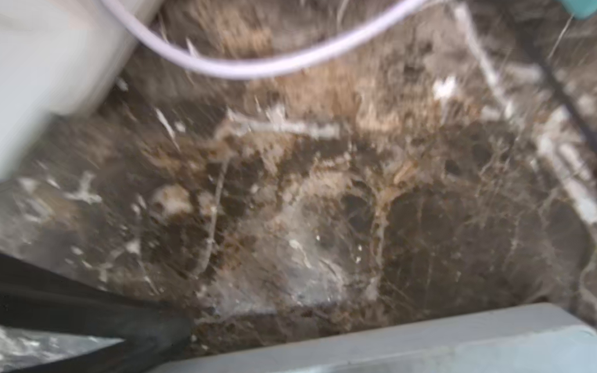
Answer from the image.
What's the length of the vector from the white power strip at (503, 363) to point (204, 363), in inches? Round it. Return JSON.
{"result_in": 4}

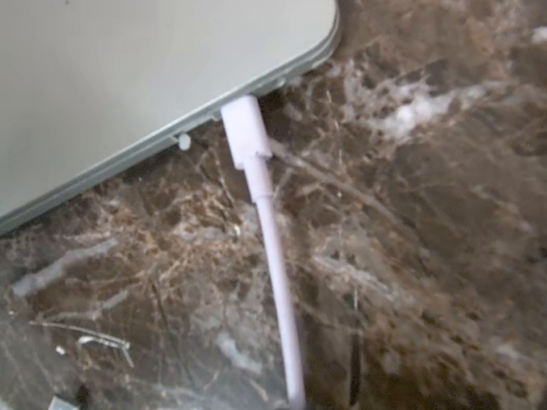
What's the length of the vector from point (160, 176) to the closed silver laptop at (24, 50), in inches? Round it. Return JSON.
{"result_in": 2}

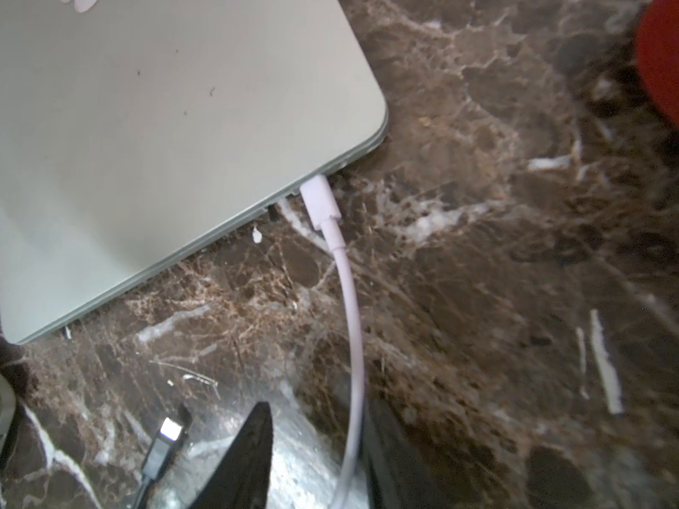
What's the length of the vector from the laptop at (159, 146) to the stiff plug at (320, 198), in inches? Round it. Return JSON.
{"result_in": 3}

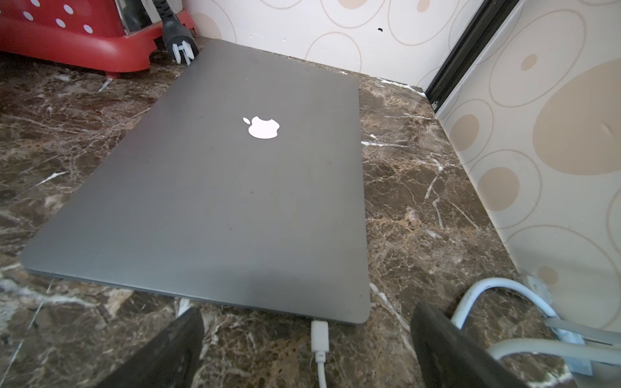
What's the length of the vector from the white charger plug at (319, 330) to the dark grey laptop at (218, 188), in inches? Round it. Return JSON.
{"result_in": 5}

